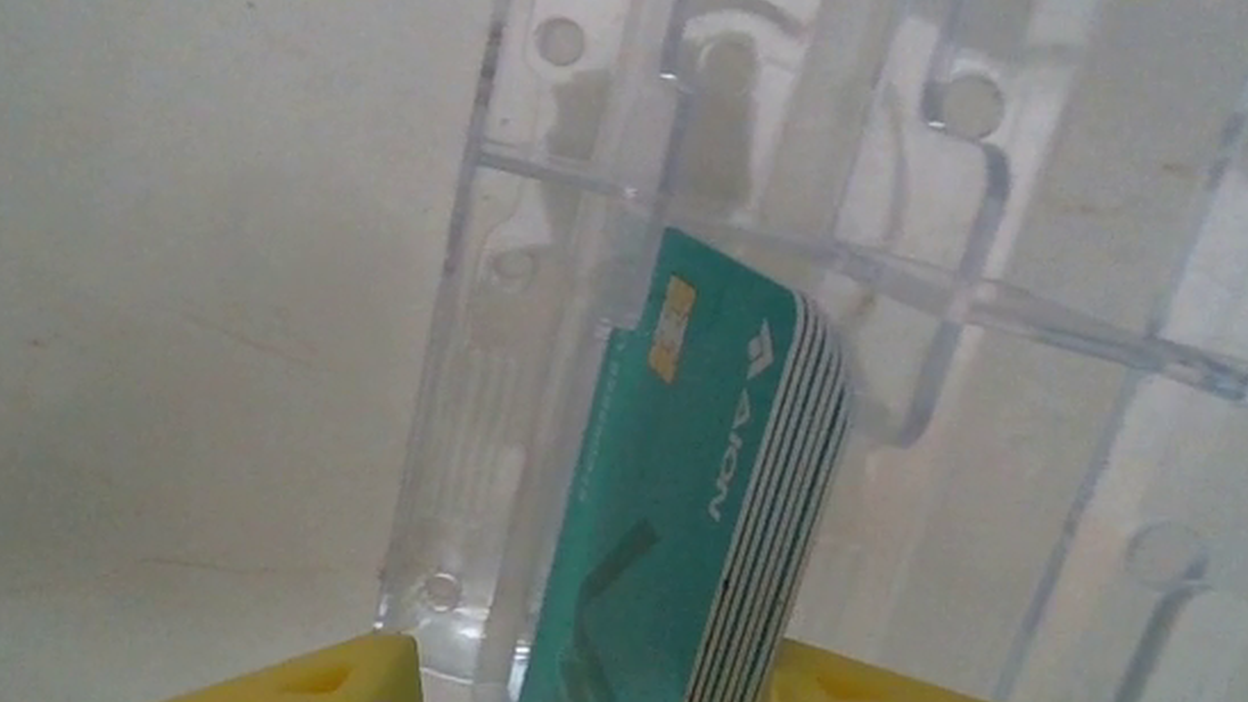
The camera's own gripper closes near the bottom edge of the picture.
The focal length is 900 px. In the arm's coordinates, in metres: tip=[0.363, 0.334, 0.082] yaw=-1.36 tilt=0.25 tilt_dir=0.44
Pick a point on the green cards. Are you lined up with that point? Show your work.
Green cards: at (691, 586)
Spot straight below the gripper: (587, 626)
Offset right in the image ≈ 0.011 m
Offset up in the image ≈ 0.012 m
Image right, in the arm's axes = (cos(yaw), sin(yaw)) = (cos(-1.36), sin(-1.36)) = (0.209, -0.978)
Image up, in the arm's axes = (-sin(yaw), cos(yaw)) = (0.978, 0.209)
Move = offset right × image right + offset up × image up = 0.011 × (0.209, -0.978) + 0.012 × (0.978, 0.209) = (0.014, -0.008) m
Target = tip + move = (0.363, 0.334) + (0.014, -0.008) = (0.377, 0.326) m
Distance to move = √(0.014² + (-0.008)²) = 0.016 m
Lined up (within 0.02 m)? 0.016 < 0.02, so yes
